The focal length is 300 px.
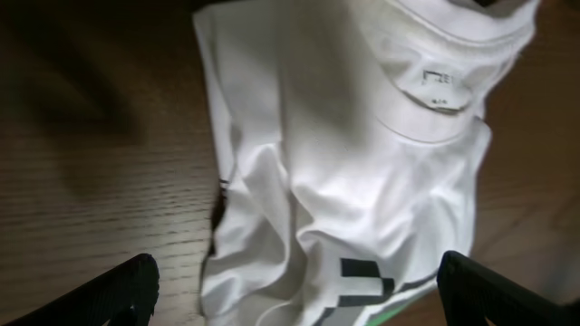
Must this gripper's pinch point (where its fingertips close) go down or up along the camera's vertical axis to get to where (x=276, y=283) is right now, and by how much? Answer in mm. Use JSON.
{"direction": "down", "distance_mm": 36}

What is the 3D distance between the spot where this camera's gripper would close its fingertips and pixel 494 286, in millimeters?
56

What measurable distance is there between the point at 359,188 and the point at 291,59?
7.7 cm

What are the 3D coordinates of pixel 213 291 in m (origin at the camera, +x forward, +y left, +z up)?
(0.167, 0.045, -0.073)

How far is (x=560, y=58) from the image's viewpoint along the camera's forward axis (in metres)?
0.253

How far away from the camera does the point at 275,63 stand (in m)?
0.149

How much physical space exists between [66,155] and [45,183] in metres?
0.015

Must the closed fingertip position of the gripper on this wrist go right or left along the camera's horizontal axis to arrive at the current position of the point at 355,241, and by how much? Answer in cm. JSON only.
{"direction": "right", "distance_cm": 3.6}

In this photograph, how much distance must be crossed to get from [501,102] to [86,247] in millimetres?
299

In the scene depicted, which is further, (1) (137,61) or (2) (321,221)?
(2) (321,221)

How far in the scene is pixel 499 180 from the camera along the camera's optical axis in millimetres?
268

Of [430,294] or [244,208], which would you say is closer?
[244,208]

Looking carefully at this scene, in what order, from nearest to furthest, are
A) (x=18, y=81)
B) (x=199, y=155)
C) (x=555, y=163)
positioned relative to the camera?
(x=18, y=81)
(x=199, y=155)
(x=555, y=163)

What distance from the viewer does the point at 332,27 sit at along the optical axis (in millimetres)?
145

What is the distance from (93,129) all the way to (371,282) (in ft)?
0.493

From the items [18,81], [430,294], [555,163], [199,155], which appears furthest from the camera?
[555,163]

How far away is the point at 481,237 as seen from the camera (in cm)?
28.4

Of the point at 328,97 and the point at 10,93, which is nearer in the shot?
the point at 10,93

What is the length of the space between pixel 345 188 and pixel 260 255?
6.1cm

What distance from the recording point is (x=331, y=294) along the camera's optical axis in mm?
143

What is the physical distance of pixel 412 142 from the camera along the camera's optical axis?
172mm

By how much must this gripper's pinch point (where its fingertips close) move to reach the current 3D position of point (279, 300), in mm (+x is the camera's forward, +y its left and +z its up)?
(72, 6, -44)

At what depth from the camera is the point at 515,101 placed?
244 mm

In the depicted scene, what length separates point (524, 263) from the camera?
0.339 metres

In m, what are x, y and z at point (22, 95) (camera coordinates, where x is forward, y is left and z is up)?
(0.112, 0.104, 0.026)

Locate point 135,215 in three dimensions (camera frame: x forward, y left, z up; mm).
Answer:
(142, 76, -25)

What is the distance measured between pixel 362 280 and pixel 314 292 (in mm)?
27
